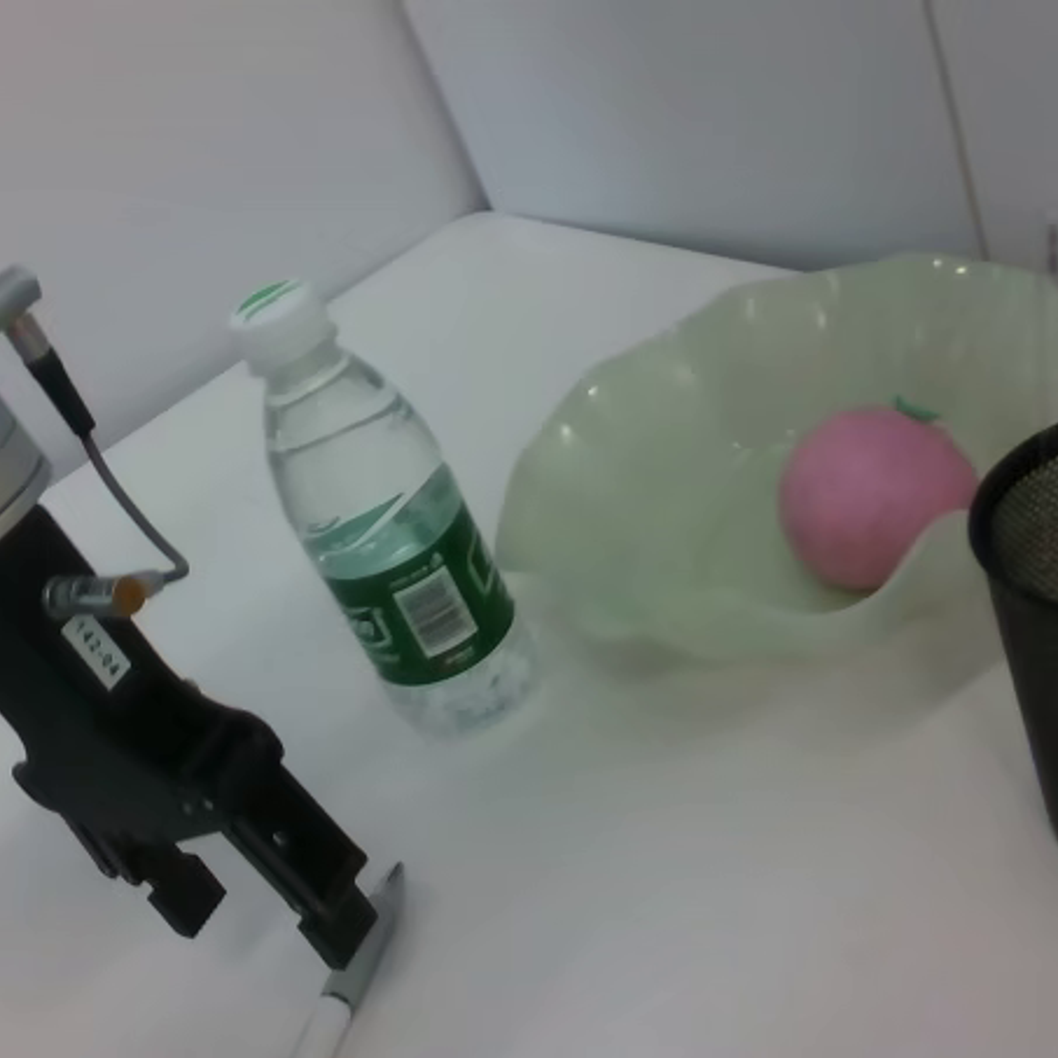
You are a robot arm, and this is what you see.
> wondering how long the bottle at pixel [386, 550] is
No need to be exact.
It measures roughly 182 millimeters.
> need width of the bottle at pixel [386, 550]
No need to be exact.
It measures about 59 millimeters.
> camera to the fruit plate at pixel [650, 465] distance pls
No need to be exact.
About 578 millimeters.
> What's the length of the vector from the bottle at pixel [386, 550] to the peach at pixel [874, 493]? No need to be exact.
I get 162 millimeters.
